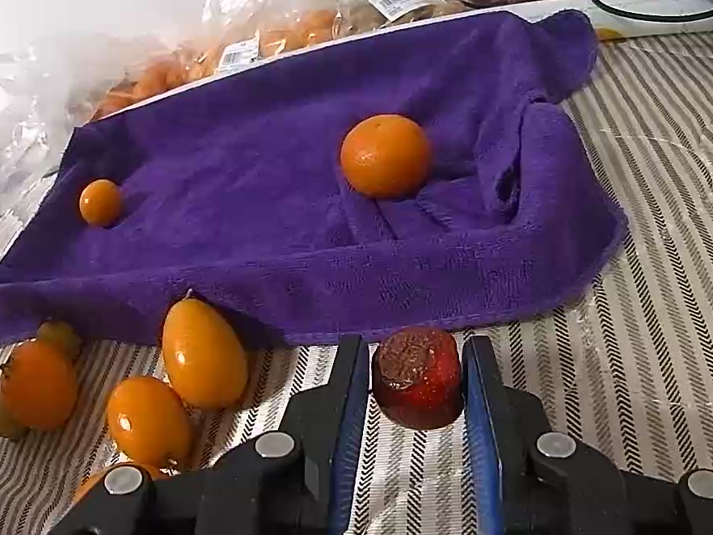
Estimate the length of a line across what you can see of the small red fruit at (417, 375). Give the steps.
True span ≈ 2.4 cm
Edges: (417, 327), (417, 430)
Span in pixels = 430 − 327 = 103 px
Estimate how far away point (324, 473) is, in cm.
7.0
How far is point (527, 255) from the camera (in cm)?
14.9
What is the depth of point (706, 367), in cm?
13.2
